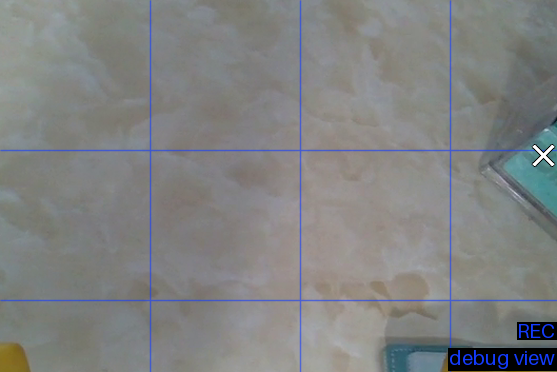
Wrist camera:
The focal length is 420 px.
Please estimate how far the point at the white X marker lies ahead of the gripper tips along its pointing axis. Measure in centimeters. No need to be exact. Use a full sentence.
The approach-axis offset between the TCP and the point at the white X marker is 20 cm.
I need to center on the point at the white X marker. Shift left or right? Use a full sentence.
Aligning the TCP with the point at the white X marker requires a shift to the right.
